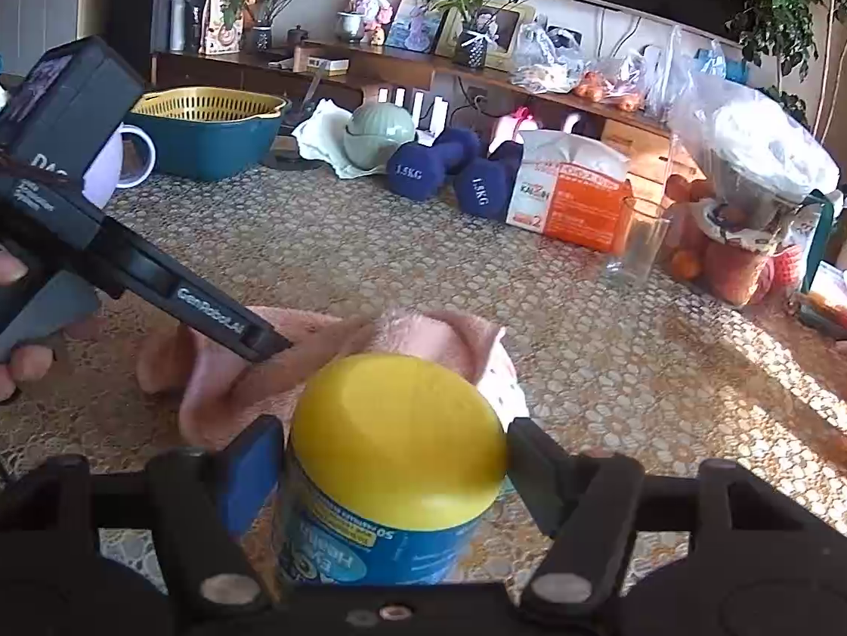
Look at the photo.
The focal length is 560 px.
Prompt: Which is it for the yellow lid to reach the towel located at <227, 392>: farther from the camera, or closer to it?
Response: farther

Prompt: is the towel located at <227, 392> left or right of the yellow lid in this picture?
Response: left

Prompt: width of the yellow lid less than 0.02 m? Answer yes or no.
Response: no

